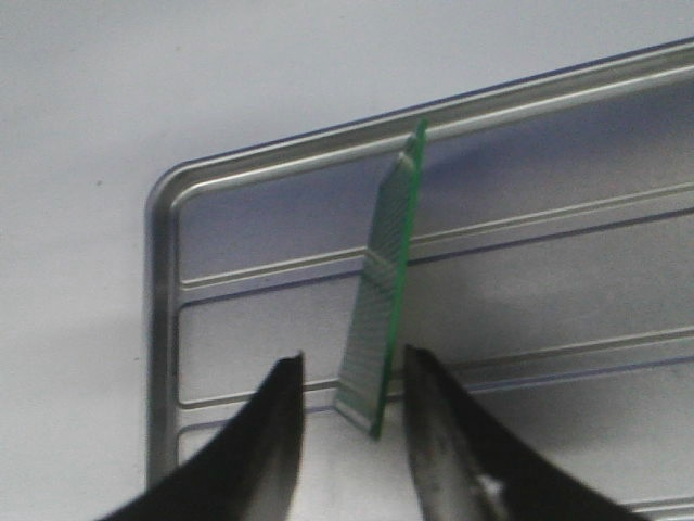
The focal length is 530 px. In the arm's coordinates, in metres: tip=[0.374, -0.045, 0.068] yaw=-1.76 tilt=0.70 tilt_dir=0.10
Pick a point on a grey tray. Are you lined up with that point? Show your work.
Grey tray: pixel (550, 276)
Where the gripper would land if it went straight down: (375, 397)
Gap right in the picture ≈ 0.050 m
Gap up in the picture ≈ 0.038 m
Picture right, in the arm's axes = (cos(yaw), sin(yaw)) = (cos(-1.76), sin(-1.76)) = (-0.188, -0.982)
Picture up, in the arm's axes = (-sin(yaw), cos(yaw)) = (0.982, -0.188)
Move = gap right × picture right + gap up × picture up = 0.050 × (-0.188, -0.982) + 0.038 × (0.982, -0.188) = (0.028, -0.056) m
Goal = tip + move = (0.374, -0.045) + (0.028, -0.056) = (0.402, -0.101) m
Length of the move = √(0.028² + (-0.056)²) = 0.063 m
Lined up (within 0.02 m)? 0.063 ≥ 0.02, so no
